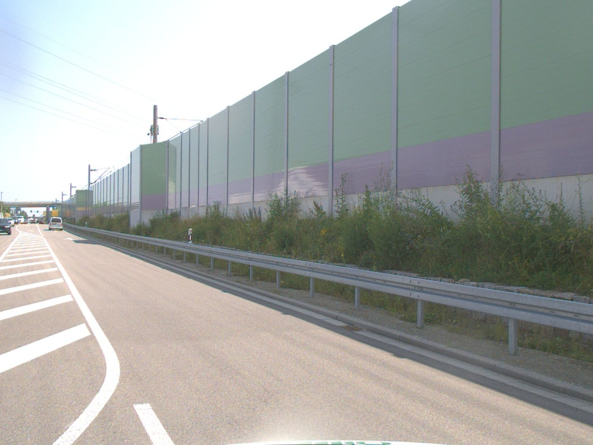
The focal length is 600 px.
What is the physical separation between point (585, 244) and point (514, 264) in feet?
4.87

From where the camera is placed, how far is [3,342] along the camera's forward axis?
26.1 ft

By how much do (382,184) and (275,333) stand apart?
21.5ft

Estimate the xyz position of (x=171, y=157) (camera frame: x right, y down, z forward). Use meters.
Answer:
(-8.62, -4.25, 41.49)

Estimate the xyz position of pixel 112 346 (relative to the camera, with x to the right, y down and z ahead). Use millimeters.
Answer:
(-2306, 1475, 7574)

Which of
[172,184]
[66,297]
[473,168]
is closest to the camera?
[473,168]

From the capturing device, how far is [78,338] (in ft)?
26.5

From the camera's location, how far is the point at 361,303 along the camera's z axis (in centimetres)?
1115

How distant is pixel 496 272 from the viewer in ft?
33.7

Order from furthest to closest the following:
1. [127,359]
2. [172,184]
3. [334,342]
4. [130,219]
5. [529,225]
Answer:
[130,219] > [172,184] > [529,225] > [334,342] > [127,359]

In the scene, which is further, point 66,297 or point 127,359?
point 66,297

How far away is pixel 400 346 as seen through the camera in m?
7.93

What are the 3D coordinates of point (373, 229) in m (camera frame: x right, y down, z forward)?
(1.70, 0.15, 13.09)

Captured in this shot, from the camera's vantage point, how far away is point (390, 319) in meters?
9.92

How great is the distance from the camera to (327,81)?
1938cm

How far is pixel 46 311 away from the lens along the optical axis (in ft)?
34.2

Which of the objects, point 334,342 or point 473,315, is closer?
point 334,342

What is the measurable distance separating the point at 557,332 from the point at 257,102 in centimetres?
1909

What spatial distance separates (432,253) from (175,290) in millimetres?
6004

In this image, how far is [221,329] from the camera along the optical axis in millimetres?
9104

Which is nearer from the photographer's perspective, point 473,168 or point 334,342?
point 334,342

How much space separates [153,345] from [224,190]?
2250cm

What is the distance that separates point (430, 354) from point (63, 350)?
4.52 m
